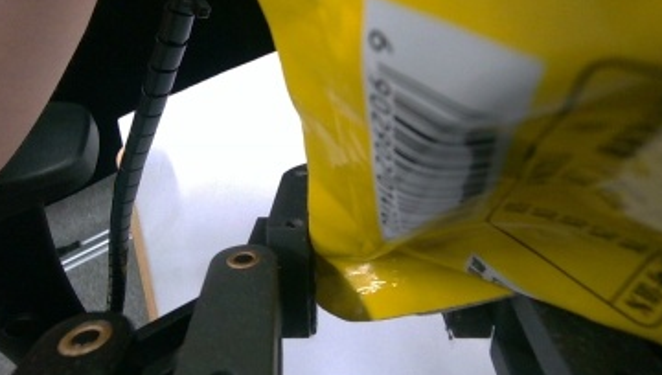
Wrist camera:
viewer distance to the spot at x=41, y=151 (cm) ... 21
the spot at x=146, y=203–the spot at x=278, y=260 distance (cm) ... 23
true distance the spot at x=238, y=221 to the spot at x=162, y=215 (cm) ... 6
distance between the spot at x=274, y=102 and the spot at x=206, y=236 (cm) ... 13
camera depth of the spot at x=162, y=215 (cm) ... 27
lens-to-spot at x=206, y=236 distance (cm) ... 25
